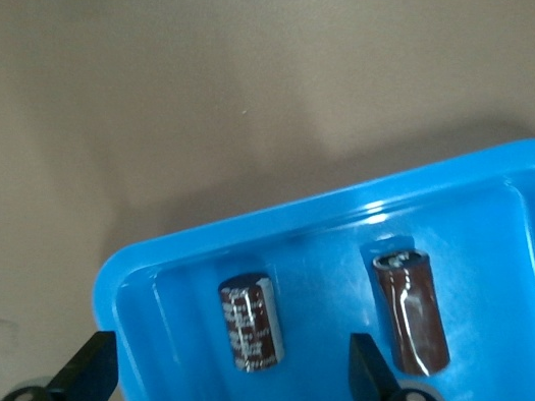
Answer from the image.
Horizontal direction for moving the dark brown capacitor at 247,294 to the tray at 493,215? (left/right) right
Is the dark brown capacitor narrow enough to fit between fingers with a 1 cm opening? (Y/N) N
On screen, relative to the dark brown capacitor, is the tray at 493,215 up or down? up
